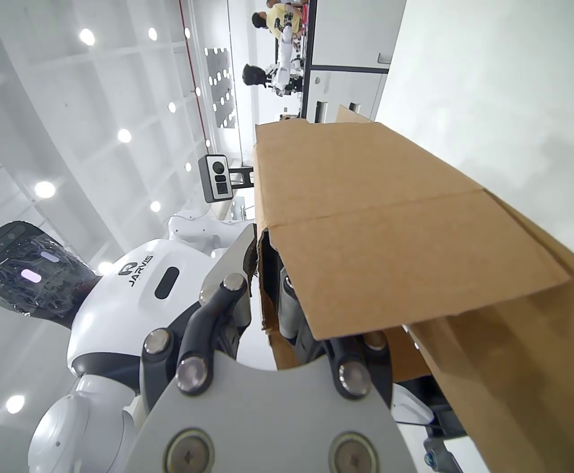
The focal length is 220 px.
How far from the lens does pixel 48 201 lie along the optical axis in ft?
8.950

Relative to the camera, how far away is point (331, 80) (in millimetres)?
810

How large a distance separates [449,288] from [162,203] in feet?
17.600

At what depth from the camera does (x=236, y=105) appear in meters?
6.093

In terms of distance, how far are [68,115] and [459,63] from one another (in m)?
4.464

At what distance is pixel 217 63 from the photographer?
18.443 feet

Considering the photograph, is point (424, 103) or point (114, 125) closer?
point (424, 103)

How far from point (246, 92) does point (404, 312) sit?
6940 millimetres

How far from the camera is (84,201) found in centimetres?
313.0

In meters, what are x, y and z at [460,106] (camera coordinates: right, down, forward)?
(0.269, -0.186, 0.301)

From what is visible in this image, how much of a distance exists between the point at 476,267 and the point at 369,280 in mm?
34

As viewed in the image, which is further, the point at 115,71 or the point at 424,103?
the point at 115,71

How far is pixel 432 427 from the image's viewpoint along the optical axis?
74.2 cm

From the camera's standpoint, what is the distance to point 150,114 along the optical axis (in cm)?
432.8

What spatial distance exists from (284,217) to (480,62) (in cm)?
39.1

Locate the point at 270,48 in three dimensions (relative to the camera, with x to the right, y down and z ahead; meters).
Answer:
(-0.258, -4.429, 5.053)

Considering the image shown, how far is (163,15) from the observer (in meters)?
4.390

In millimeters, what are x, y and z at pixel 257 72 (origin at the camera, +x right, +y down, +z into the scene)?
(-237, -1574, 2100)

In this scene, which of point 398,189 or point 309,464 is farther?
point 398,189

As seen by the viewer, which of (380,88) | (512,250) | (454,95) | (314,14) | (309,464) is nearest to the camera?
(309,464)

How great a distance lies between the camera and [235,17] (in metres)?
4.933

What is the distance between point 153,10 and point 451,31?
6507 millimetres

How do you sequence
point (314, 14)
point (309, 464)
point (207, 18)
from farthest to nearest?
point (207, 18), point (314, 14), point (309, 464)
